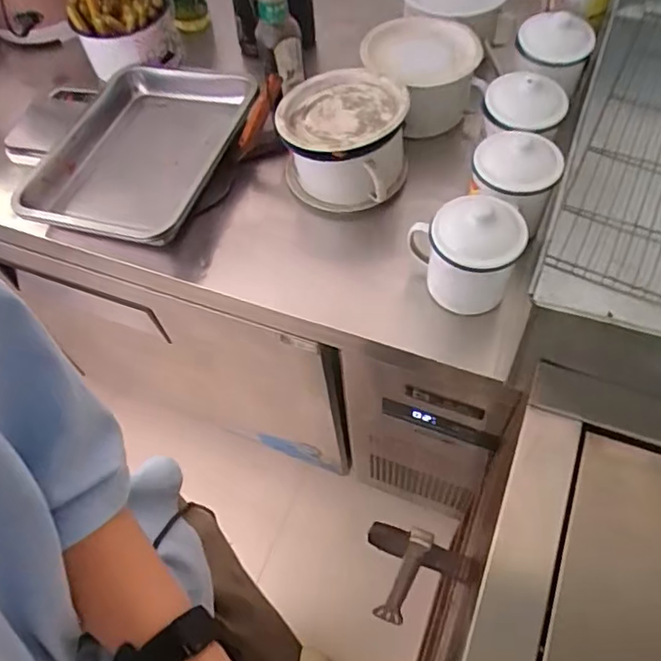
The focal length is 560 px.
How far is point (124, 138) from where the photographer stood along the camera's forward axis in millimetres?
1032

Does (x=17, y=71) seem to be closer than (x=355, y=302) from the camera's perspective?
No

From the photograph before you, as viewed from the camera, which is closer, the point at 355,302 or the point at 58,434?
the point at 58,434

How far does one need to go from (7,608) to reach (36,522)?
0.133ft

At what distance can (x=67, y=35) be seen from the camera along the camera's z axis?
1.023 m

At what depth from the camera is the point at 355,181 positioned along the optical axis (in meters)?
0.745

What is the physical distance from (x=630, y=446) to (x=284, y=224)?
521 mm

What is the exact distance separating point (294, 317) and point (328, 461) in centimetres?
56.3

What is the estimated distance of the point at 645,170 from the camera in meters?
0.816

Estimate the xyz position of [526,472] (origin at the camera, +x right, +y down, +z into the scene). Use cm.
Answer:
(18.4, 13.4, 53.1)

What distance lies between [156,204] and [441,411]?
2.236ft

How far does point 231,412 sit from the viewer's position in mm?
1200

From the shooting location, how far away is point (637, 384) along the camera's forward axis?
0.550 metres

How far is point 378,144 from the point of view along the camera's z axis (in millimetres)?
716

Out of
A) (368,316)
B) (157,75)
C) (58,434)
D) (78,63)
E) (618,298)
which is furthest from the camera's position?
(78,63)

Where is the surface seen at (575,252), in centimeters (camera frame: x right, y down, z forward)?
(32.4, -10.3, 74.6)

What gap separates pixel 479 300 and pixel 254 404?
0.563 m

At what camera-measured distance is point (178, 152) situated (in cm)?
100.7

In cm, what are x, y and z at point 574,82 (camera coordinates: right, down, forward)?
(36.2, -36.9, 83.7)

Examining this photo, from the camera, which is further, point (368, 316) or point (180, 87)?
point (180, 87)

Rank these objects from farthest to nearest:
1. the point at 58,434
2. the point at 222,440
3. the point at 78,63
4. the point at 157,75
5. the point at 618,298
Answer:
the point at 222,440 → the point at 78,63 → the point at 157,75 → the point at 618,298 → the point at 58,434

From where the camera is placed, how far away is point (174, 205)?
3.511 feet

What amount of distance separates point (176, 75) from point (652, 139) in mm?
754
